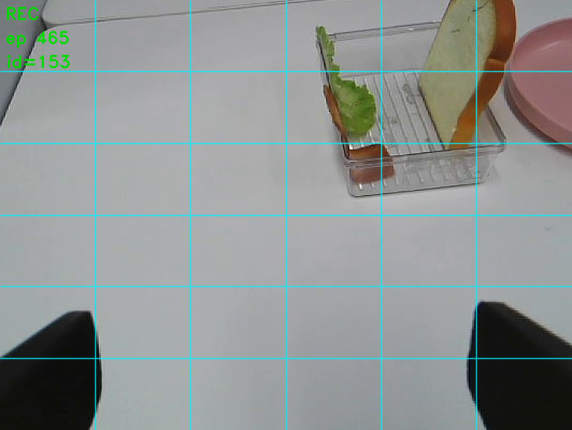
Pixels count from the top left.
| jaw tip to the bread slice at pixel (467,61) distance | 0.398 m. |
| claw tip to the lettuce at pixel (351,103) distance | 0.397 m. |
